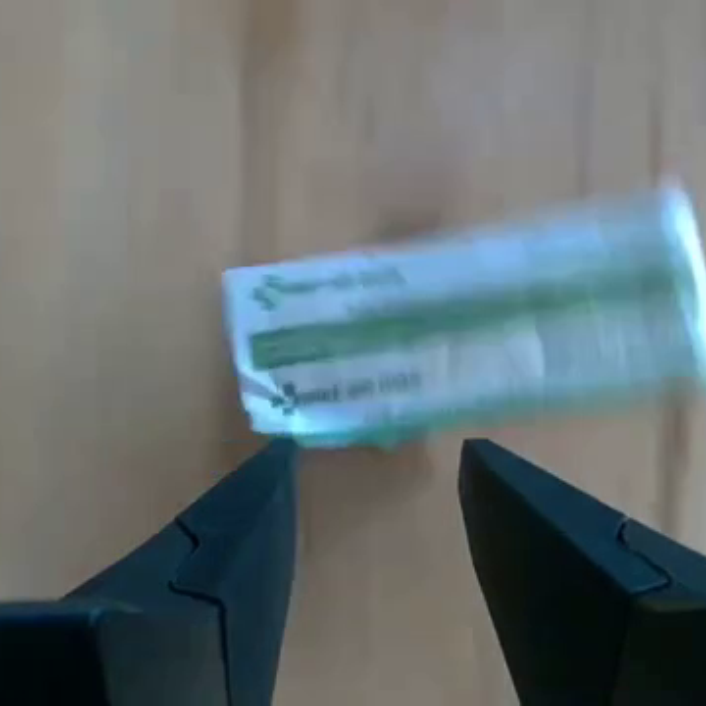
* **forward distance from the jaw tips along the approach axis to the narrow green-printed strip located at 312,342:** 1.5 centimeters
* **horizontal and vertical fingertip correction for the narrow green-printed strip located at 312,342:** left by 1.3 centimeters, up by 1.7 centimeters
